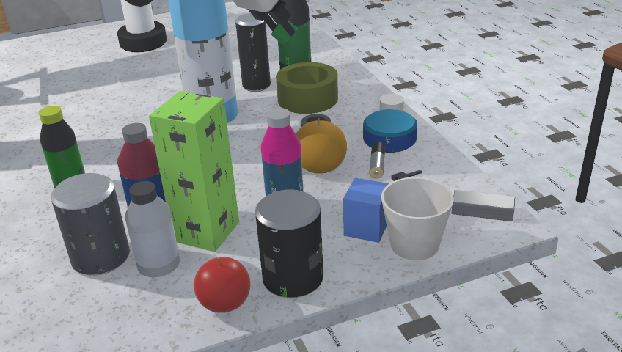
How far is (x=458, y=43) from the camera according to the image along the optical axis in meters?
2.963

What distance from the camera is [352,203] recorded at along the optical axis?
86.6cm

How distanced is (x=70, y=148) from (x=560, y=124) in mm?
1835

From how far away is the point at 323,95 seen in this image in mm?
1174

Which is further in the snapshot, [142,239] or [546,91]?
[546,91]

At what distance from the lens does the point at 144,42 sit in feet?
4.688

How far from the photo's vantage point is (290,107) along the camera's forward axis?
1187mm

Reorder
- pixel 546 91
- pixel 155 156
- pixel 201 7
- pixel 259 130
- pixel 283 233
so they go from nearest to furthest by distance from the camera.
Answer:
pixel 283 233
pixel 155 156
pixel 201 7
pixel 259 130
pixel 546 91

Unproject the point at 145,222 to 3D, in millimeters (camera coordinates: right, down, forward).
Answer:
(-194, 55, 804)

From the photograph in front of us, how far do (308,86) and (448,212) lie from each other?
433 millimetres

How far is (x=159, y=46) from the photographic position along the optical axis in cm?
145.3

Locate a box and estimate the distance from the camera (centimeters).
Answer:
[196, 168], 81.6 centimeters

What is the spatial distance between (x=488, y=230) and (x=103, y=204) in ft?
1.597

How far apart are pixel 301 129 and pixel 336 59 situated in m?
0.407

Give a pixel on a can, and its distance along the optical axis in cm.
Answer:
(390, 130), 105.6 cm

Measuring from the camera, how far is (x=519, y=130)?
2.326m

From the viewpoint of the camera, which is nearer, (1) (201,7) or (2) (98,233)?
(2) (98,233)

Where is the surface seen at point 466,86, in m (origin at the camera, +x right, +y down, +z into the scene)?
(0.596, -0.344, 2.622)

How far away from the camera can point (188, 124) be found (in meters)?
0.783
